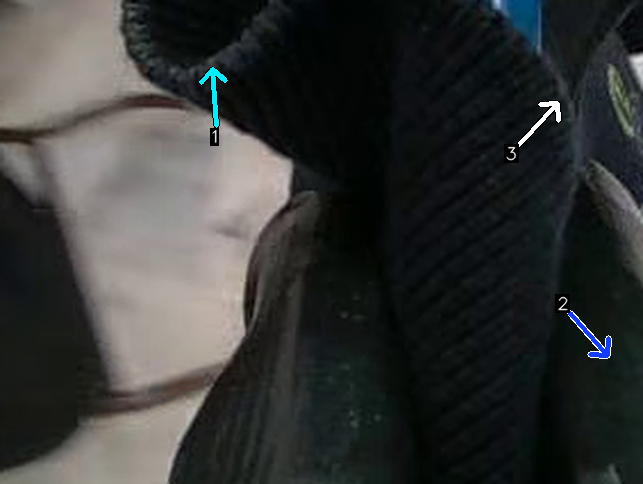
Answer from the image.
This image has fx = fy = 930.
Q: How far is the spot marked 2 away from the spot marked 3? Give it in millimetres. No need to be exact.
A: 16mm
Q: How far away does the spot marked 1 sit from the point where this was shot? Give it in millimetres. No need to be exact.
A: 65mm
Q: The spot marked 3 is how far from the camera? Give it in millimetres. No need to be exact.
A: 57mm
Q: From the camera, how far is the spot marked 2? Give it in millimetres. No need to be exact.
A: 56mm
